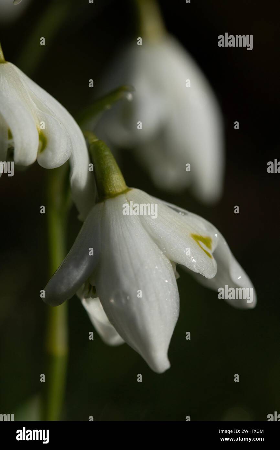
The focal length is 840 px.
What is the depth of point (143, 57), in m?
0.143
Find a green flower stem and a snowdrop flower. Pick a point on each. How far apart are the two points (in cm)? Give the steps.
Green flower stem: at (59, 311), depth ≈ 11.5 cm
Snowdrop flower: at (140, 264), depth ≈ 9.1 cm
Gap in the image plane ≈ 1.4 cm
Depth gap = 11.5 - 9.1 = 2.4 cm
Distance = √(gap in the image plane² + depth gap²) = √(1.4² + 2.4²) = 2.8 cm
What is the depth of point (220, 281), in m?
0.100
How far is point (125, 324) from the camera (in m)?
0.091
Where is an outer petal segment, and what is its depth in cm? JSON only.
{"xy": [137, 286], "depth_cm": 9.1}
